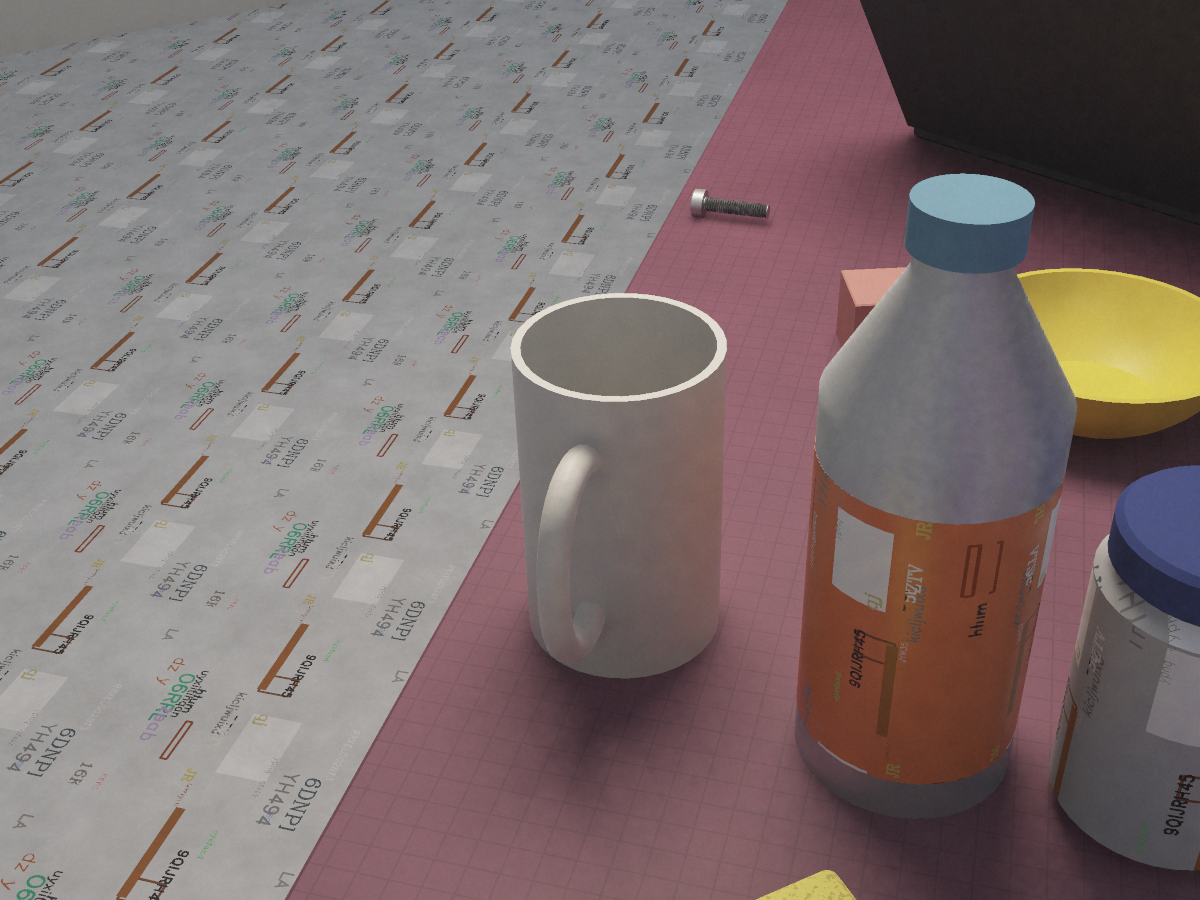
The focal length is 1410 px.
Which is closer: the point at x=956, y=718, the bolt at x=725, y=206?
the point at x=956, y=718
the depth at the point at x=963, y=429? Roughly is fine.
around 350 mm
Which of the bottle at x=932, y=515 and the bowl at x=1121, y=347 is at the front, depth-wise?
the bottle
How far apart are the point at x=949, y=467 and the point at x=963, y=429 in real space, point to point? Roughly is fine.
around 10 mm
Find the distance between the point at x=1013, y=582 and the camera. Roughly is fine.
around 378 mm
What's the distance to the point at x=744, y=578 from the camera position? Roughly is fine.
around 519 mm
